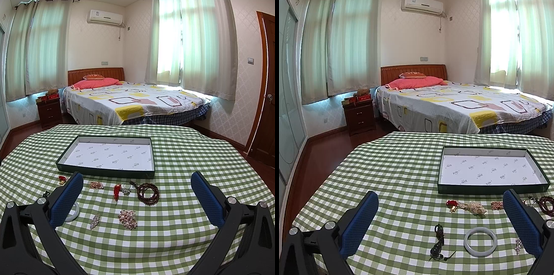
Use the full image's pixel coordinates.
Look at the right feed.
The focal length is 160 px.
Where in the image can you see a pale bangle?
(480, 241)

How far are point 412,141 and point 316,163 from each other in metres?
1.556

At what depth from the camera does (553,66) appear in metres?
1.098

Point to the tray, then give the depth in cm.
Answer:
[493,190], 34.8 cm

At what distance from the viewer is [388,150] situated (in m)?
0.641

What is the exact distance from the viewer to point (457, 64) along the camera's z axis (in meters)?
2.692

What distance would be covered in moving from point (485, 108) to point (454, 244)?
0.869 meters

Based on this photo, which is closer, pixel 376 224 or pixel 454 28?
pixel 376 224

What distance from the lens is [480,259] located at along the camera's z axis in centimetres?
20.4

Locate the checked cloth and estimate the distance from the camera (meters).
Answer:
[393, 171], 0.500 meters

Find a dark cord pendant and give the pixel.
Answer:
(438, 242)

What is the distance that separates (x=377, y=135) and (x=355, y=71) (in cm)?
113.9

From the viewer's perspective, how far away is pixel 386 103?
2018 millimetres

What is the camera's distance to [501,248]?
213mm

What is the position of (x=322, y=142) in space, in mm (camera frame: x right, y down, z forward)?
(-1510, 52, 2128)

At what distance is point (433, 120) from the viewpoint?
109.5 cm

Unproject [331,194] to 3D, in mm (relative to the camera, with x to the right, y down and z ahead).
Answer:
(-276, 170, 414)

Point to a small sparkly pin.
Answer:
(517, 245)

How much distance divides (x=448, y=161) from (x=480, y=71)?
2180 mm

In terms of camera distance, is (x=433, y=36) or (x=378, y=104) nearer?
(x=378, y=104)

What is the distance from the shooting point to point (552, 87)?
1198 millimetres

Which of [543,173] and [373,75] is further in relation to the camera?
[373,75]
